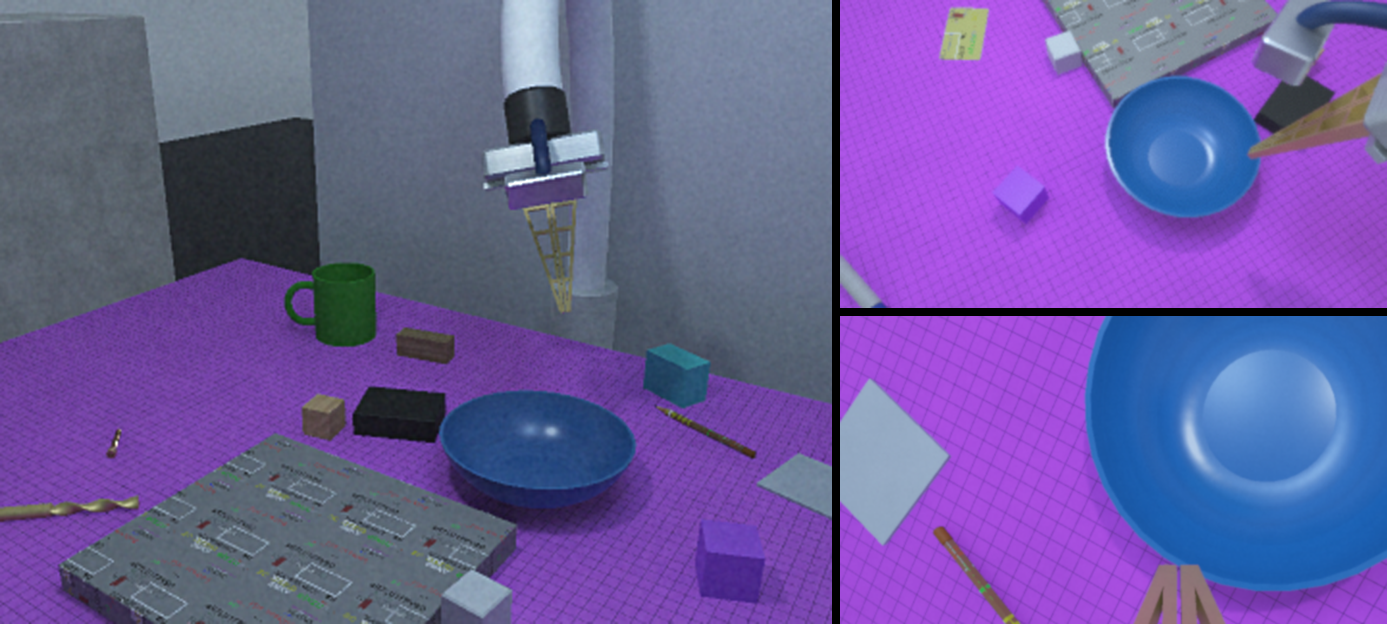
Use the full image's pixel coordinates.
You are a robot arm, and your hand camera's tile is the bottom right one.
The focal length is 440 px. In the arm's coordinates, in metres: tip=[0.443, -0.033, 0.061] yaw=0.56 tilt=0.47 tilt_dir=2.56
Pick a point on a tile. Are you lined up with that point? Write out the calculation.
Tile: at (879, 461)
Spot straight below the gripper: (1222, 537)
Gap right in the image: about -0.226 m
Gap up in the image: about 0.043 m
Image right, in the arm's axes = (cos(yaw), sin(yaw)) = (cos(0.56), sin(0.56)) = (0.847, 0.531)
Image up, in the arm's axes = (-sin(yaw), cos(yaw)) = (-0.531, 0.847)
Move = gap right * image right + gap up * image up = -0.226 * (0.847, 0.531) + 0.043 * (-0.531, 0.847) = (-0.214, -0.084) m
Goal = tip + move = (0.443, -0.033) + (-0.214, -0.084) = (0.229, -0.117) m
Distance to move = sqrt((-0.214)^2 + (-0.084)^2) = 0.230 m
Lined up (within 0.02 m)? 0.230 >= 0.02, so no
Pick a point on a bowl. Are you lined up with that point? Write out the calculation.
Bowl: at (1286, 403)
Spot straight below the gripper: (1222, 537)
Gap right in the image: about 0.031 m
Gap up in the image: about 0.070 m
Image right, in the arm's axes = (cos(yaw), sin(yaw)) = (cos(0.56), sin(0.56)) = (0.847, 0.531)
Image up, in the arm's axes = (-sin(yaw), cos(yaw)) = (-0.531, 0.847)
Move = gap right * image right + gap up * image up = 0.031 * (0.847, 0.531) + 0.070 * (-0.531, 0.847) = (-0.011, 0.076) m
Goal = tip + move = (0.443, -0.033) + (-0.011, 0.076) = (0.432, 0.043) m
Distance to move = sqrt((-0.011)^2 + 0.076^2) = 0.077 m
Lined up (within 0.02 m)? 0.077 >= 0.02, so no
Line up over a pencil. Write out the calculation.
Pencil: at (992, 597)
Spot straight below the gripper: (1222, 537)
Gap right in the image: about -0.141 m
Gap up in the image: about -0.041 m
Image right, in the arm's axes = (cos(yaw), sin(yaw)) = (cos(0.56), sin(0.56)) = (0.847, 0.531)
Image up, in the arm's axes = (-sin(yaw), cos(yaw)) = (-0.531, 0.847)
Move = gap right * image right + gap up * image up = -0.141 * (0.847, 0.531) + (-0.041) * (-0.531, 0.847) = (-0.098, -0.110) m
Goal = tip + move = (0.443, -0.033) + (-0.098, -0.110) = (0.345, -0.143) m
Distance to move = sqrt((-0.098)^2 + (-0.110)^2) = 0.147 m
Lined up before the move (within 0.02 m)? 0.147 >= 0.02, so no
